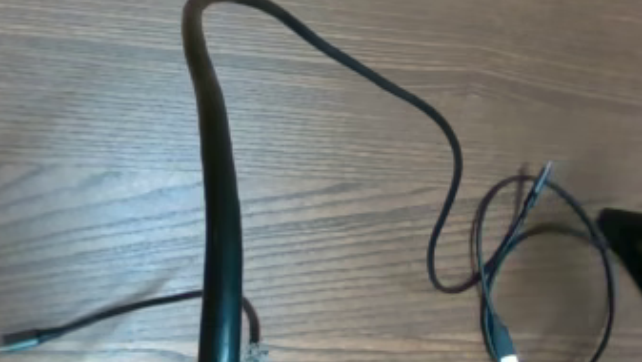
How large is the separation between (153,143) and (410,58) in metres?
0.23

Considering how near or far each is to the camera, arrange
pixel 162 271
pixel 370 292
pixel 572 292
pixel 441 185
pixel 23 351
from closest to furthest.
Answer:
pixel 23 351 < pixel 162 271 < pixel 370 292 < pixel 441 185 < pixel 572 292

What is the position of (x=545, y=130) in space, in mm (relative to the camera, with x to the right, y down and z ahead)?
(198, -45, 590)

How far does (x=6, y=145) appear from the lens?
1.277ft

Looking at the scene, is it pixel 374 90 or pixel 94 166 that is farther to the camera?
pixel 374 90

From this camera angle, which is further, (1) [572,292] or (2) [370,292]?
(1) [572,292]

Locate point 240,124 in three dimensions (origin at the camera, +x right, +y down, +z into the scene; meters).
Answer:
(-0.061, -0.042, 0.464)

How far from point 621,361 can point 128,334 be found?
0.45 meters

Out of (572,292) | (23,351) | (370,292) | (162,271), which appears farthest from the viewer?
(572,292)

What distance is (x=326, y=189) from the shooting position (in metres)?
0.49

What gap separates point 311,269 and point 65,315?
184 millimetres

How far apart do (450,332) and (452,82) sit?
0.686 feet

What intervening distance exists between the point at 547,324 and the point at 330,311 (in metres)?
0.21

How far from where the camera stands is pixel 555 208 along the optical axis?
1.923 feet

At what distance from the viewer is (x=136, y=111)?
43.0 cm

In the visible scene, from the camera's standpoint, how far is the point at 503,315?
551 mm

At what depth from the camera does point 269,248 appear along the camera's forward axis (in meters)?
0.47

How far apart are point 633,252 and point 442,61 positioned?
20.7cm

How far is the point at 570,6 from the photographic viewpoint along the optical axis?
2.026 feet

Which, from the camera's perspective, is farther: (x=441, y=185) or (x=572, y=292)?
(x=572, y=292)

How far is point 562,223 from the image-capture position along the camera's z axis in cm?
58.8

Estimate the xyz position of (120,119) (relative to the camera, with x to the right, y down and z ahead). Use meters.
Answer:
(-0.142, -0.044, 0.425)

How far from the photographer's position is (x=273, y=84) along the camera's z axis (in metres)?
0.48
